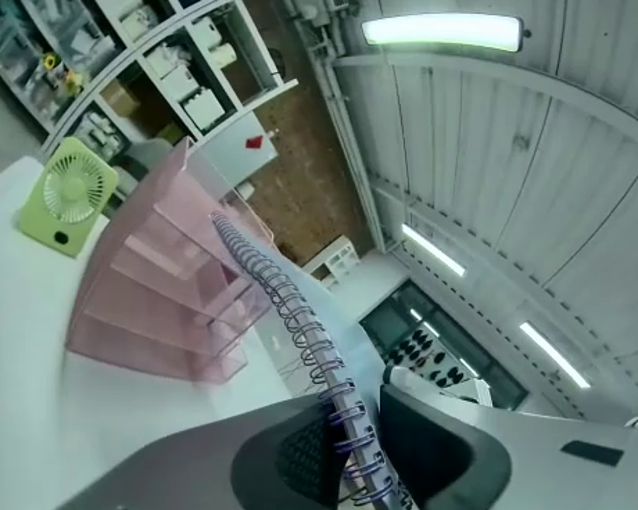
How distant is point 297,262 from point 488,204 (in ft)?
10.519

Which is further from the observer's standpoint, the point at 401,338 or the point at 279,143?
the point at 401,338

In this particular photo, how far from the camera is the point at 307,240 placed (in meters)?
3.818

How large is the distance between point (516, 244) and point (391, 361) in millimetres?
3098

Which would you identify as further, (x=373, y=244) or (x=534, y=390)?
(x=373, y=244)

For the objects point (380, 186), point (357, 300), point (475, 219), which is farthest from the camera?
point (357, 300)

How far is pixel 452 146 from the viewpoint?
175.2 cm

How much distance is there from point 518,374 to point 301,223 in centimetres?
487.7

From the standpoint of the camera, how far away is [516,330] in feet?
7.446

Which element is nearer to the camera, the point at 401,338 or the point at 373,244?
the point at 401,338

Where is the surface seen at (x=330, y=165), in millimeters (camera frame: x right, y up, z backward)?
(149, 1380, -3168)

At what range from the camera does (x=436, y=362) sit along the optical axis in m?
3.242

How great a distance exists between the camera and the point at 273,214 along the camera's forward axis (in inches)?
126.27

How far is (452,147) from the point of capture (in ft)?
5.775

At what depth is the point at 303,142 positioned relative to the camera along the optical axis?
108.64 inches

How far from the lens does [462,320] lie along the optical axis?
3383 mm

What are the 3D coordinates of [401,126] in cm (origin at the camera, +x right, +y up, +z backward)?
(91.0, 156.5, -221.2)

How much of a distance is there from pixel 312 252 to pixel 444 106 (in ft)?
10.250

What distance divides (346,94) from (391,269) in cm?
343.5

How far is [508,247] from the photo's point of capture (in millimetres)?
1759

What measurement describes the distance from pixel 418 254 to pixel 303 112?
3237mm

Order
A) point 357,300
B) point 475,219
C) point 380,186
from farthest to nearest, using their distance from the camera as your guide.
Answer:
point 357,300, point 380,186, point 475,219

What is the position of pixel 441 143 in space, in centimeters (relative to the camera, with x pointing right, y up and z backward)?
(122.1, 122.2, -185.9)
